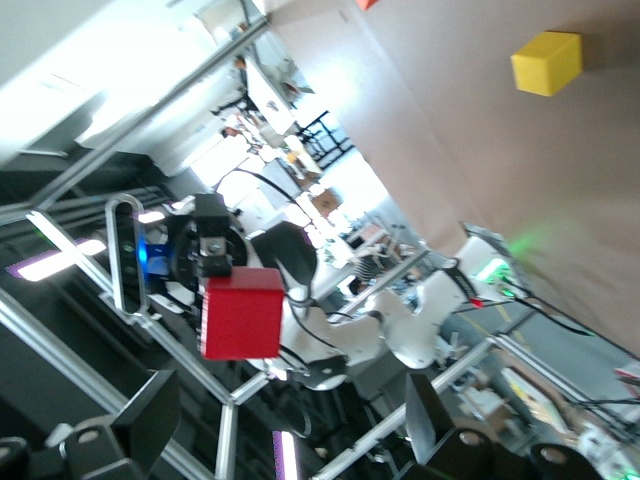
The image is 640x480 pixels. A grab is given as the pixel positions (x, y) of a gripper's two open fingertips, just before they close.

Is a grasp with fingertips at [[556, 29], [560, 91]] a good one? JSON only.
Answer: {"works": true}

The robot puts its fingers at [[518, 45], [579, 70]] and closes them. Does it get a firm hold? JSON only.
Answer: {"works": true}

